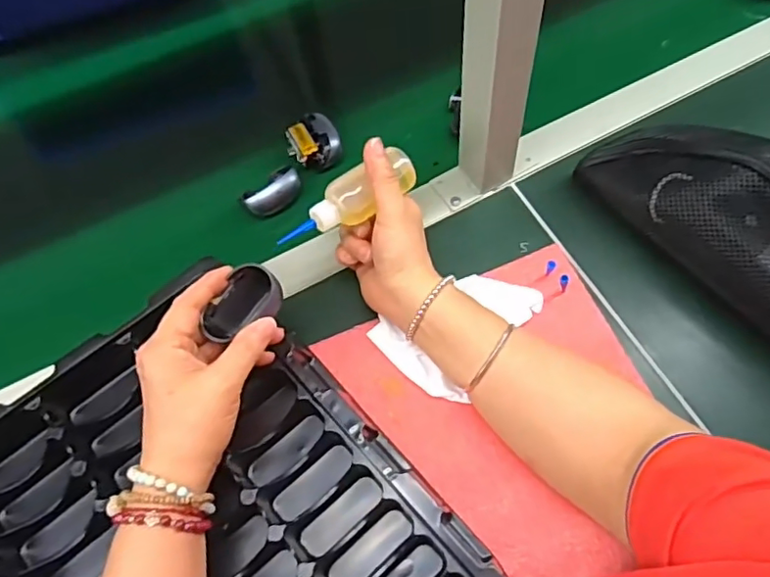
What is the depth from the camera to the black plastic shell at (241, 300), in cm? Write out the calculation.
Edges: (200, 330), (280, 284)
True size across the line of sight ≈ 6.3 cm
Size in pixels = √((280 − 200)² + (330 − 284)²) = 92 px
Focal length ≈ 570 px
Depth = focal length × true size ÷ size in pixels = 570 × 6.3 ÷ 92 = 39.0 cm
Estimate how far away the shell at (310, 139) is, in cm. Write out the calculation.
Edges: (316, 112), (316, 172)
True size across the line of sight ≈ 5.6 cm
Size in pixels = 172 − 112 = 60 px
Depth = focal length × true size ÷ size in pixels = 570 × 5.6 ÷ 60 = 53.2 cm
